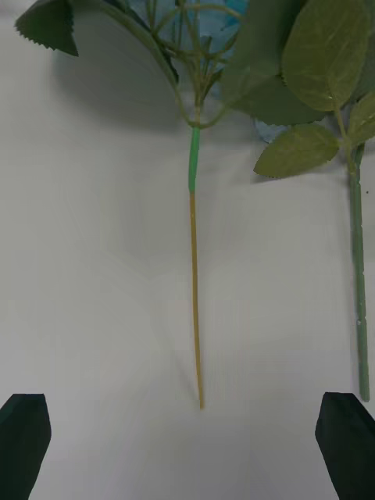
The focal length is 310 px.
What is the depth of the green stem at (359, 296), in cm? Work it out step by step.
True span ≈ 18.5 cm
Opposite edges: (356, 149), (362, 398)
Span in the image = √((362 - 356)² + (398 - 149)²) = 249 px
Depth = focal length · true span / span in the image = 310 · 18.5 / 249 = 23.0 cm
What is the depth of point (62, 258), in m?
0.185
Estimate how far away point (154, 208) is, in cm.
19.5
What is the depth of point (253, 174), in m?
0.207
